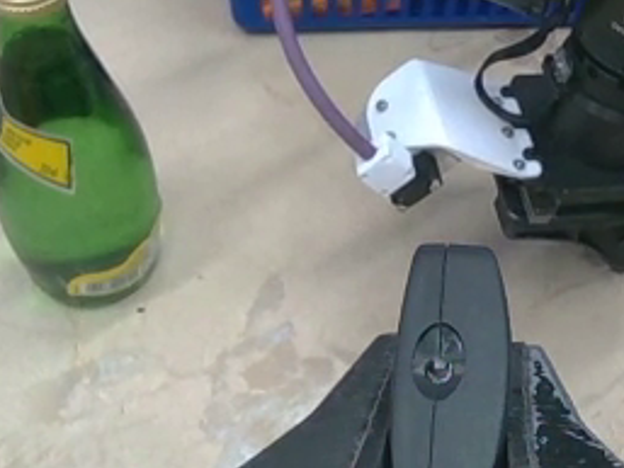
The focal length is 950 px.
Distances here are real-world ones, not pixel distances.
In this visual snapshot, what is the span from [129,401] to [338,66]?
24.4 cm

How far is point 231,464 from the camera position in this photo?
1.444 feet

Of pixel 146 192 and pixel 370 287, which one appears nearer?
pixel 146 192

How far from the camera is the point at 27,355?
47.1 centimetres

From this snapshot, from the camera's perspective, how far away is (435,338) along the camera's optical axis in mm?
110

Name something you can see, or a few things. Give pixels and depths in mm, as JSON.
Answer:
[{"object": "slim black remote control", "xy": [452, 372], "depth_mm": 106}]

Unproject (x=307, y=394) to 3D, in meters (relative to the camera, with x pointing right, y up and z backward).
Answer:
(-0.001, -0.076, -0.460)

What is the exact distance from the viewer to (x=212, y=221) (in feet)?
1.699

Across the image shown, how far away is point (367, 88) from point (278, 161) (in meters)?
0.080

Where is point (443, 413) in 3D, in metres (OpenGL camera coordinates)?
(0.014, -0.020, -0.103)

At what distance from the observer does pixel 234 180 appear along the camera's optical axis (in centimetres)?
53.5

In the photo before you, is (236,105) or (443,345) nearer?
(443,345)

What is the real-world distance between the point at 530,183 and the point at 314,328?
138 mm

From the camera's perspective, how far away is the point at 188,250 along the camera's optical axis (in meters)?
0.507

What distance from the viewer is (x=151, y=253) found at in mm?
478

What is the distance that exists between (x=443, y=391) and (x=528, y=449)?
13 millimetres

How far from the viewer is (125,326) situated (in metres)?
0.481

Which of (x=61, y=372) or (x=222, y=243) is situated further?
(x=222, y=243)
